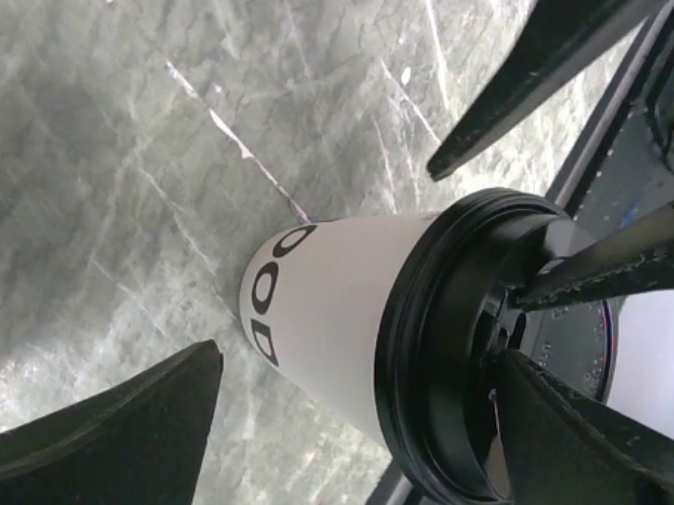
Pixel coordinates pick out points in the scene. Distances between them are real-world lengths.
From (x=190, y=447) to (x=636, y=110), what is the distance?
0.42 meters

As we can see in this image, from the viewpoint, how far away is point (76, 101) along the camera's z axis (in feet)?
0.61

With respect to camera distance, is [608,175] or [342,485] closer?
[342,485]

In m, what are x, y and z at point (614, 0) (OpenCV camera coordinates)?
(0.046, -0.042, 0.095)

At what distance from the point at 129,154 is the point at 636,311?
0.44 m

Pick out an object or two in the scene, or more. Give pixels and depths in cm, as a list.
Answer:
- cup (335,325): 16.4 cm

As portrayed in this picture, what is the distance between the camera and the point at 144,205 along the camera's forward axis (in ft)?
0.67

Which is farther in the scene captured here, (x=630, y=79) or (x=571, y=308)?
(x=630, y=79)

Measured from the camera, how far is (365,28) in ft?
0.83

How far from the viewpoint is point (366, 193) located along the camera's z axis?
0.875ft

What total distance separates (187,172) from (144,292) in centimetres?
4.5

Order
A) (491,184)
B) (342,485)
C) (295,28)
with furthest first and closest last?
(491,184)
(342,485)
(295,28)

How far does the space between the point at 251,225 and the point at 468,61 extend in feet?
0.49

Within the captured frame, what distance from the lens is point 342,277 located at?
0.553 feet

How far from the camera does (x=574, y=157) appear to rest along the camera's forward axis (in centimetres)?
38.2

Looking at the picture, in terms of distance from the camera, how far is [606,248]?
0.436 ft

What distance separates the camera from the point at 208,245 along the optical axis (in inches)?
8.68

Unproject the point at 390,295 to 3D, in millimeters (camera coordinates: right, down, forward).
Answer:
(14, 11, 148)
